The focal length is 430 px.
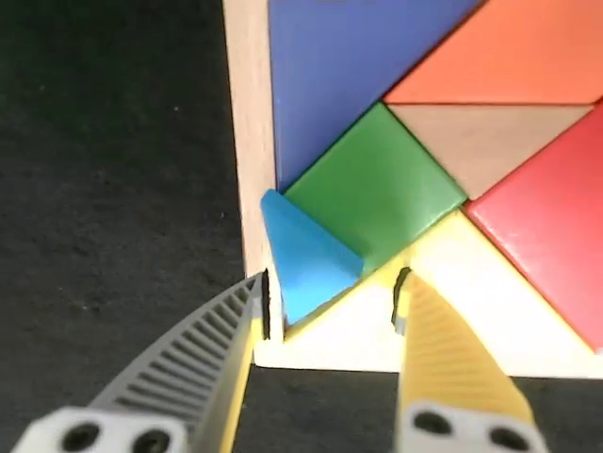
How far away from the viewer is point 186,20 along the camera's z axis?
0.360 ft

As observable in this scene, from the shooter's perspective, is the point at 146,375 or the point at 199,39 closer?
the point at 146,375

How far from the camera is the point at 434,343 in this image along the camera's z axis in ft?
0.313

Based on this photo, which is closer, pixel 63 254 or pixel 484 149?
pixel 484 149

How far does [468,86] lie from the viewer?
0.109 meters

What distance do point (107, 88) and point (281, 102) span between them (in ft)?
0.158

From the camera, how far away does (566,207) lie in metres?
0.118

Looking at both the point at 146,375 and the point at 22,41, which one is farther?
the point at 22,41

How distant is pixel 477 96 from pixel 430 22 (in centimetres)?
2.2

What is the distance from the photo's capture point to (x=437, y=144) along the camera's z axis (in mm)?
116

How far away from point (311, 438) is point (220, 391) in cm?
10.2

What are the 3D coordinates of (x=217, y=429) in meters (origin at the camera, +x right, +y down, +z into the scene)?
(-0.014, 0.040, 0.082)

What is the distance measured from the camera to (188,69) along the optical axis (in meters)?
0.115

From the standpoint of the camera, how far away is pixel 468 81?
10.8 cm

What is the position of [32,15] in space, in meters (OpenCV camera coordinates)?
(-0.068, -0.054, 0.112)

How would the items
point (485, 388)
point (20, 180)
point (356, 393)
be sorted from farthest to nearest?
1. point (356, 393)
2. point (20, 180)
3. point (485, 388)

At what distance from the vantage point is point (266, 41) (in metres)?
0.109

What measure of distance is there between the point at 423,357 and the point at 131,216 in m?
0.094

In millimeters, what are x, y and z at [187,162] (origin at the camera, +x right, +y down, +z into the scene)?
(-30, -17, 126)

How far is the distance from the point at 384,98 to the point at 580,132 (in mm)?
51

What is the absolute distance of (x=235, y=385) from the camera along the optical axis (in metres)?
0.096

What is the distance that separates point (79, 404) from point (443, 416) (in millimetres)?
152

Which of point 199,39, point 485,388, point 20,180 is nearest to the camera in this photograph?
point 485,388
